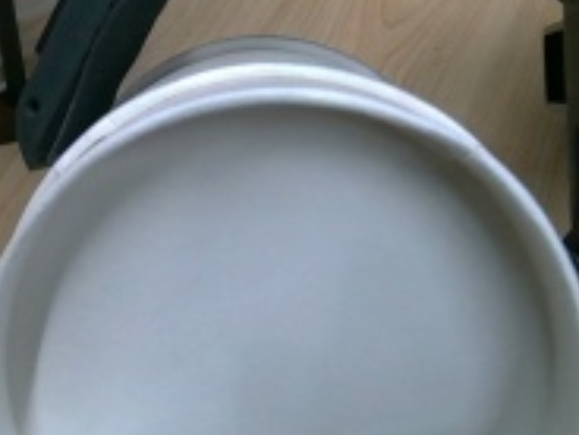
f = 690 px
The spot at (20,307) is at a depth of 66 mm.
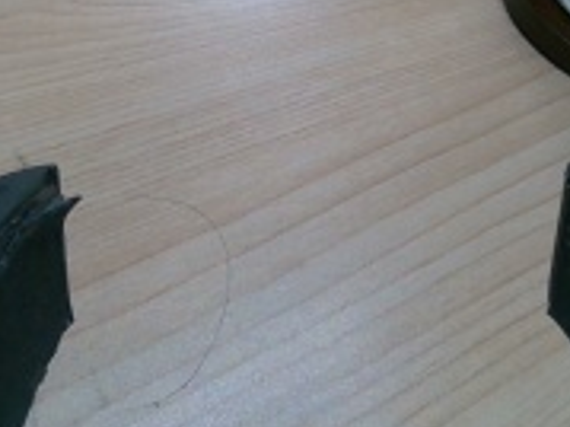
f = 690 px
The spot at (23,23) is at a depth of 224 mm.
